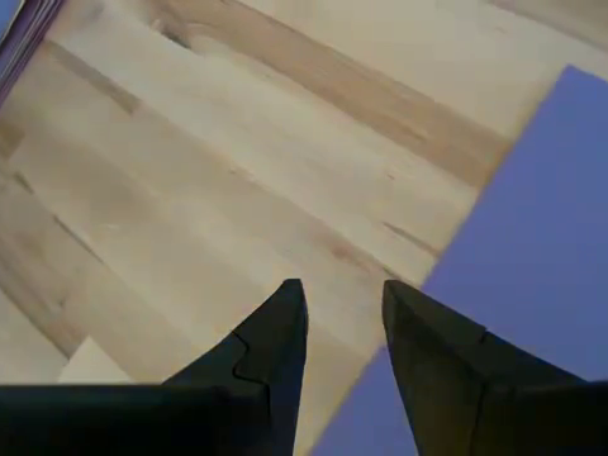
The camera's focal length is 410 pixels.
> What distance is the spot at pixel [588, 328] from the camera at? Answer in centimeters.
17.8 centimeters.
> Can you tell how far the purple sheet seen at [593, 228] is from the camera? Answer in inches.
7.3 inches.
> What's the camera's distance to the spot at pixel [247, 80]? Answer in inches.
9.8 inches.
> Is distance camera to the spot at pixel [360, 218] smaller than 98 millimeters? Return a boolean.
False
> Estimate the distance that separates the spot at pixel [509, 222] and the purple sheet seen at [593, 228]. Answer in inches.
1.4 inches.
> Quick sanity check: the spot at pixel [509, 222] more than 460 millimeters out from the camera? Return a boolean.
False
